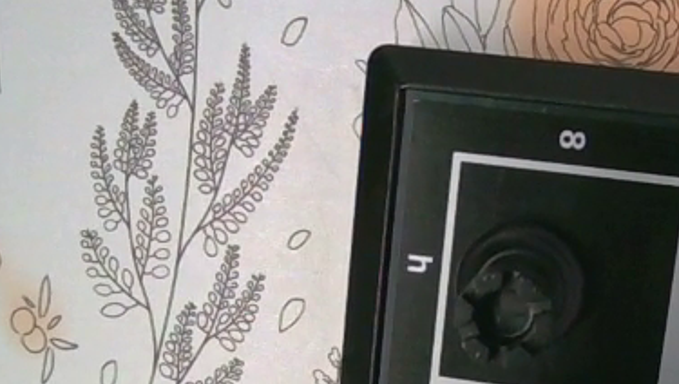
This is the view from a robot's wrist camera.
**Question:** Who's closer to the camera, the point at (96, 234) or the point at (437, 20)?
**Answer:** The point at (437, 20)

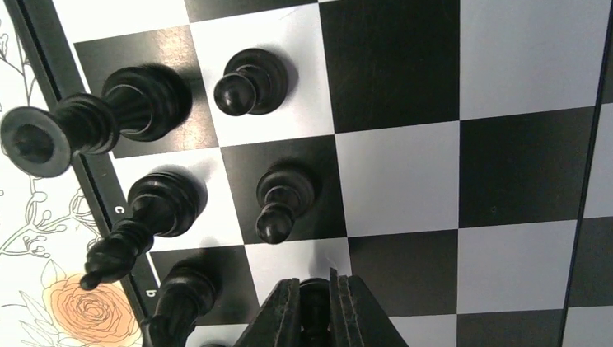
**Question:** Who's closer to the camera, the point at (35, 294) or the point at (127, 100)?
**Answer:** The point at (127, 100)

